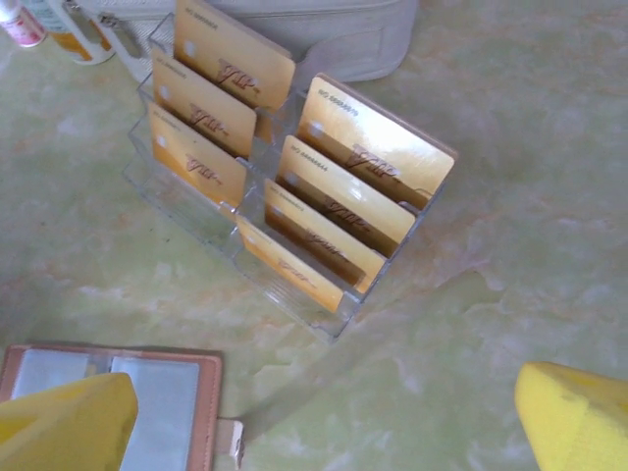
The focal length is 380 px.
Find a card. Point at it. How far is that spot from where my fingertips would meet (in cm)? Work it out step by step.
Where the fingertips would meet: at (323, 385), depth ≈ 9.3 cm
Card: at (402, 162), depth ≈ 19.4 cm
Ahead = object depth − fingertip depth = 19.4 − 9.3 = 10.1 cm
Right of the fingertips ≈ 4.2 cm
Down from the fingertips ≈ -7.4 cm
Distance = √(ahead² + right² + down²) = √(10.1² + 4.2² + (-7.4)²) = 13.2 cm
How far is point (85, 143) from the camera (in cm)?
32.7
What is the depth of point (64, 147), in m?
0.33
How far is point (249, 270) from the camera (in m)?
0.29
